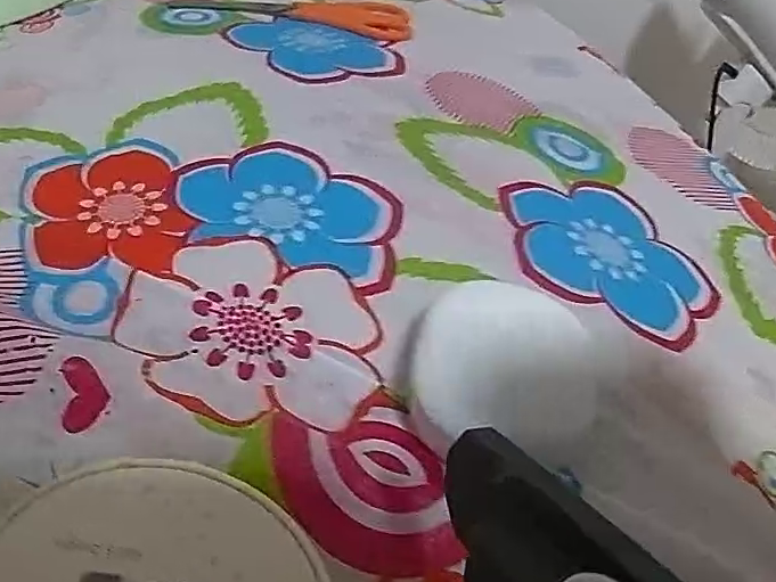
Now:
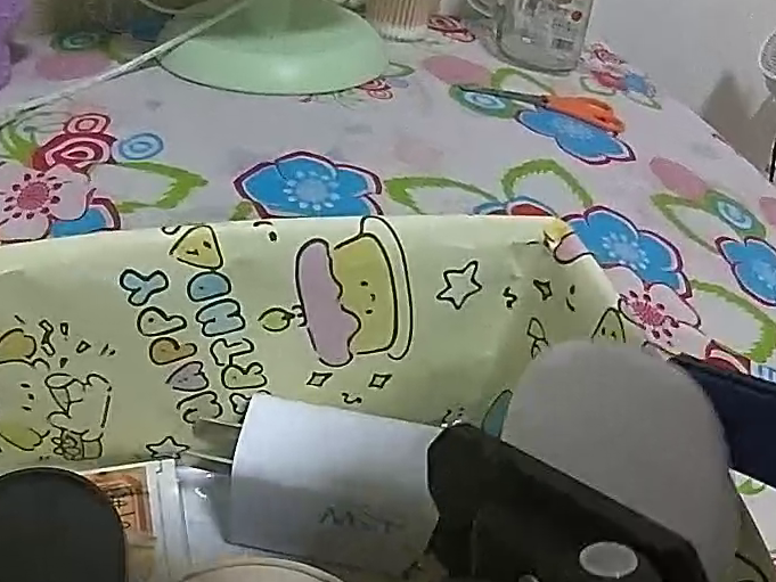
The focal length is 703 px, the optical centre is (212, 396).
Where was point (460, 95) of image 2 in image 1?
[159, 14]
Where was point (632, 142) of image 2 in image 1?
[413, 53]
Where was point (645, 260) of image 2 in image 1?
[311, 225]
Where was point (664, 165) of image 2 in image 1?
[457, 81]
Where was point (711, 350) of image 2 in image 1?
[375, 399]
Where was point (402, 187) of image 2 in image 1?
out of view
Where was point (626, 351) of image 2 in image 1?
moved
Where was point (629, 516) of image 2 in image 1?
on the gripper
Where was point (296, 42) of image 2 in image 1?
out of view
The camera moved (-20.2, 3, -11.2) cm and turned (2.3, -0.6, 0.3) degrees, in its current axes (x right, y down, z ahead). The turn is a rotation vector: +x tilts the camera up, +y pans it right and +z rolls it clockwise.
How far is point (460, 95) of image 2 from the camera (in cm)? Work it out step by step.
Same point in image 1: (159, 14)
Lens distortion: too large to triangulate
Depth by eye ≈ 44.4 cm
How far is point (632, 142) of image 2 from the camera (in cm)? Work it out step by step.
Same point in image 1: (413, 53)
Lens distortion: too large to triangulate
Depth by eye ≈ 41.5 cm
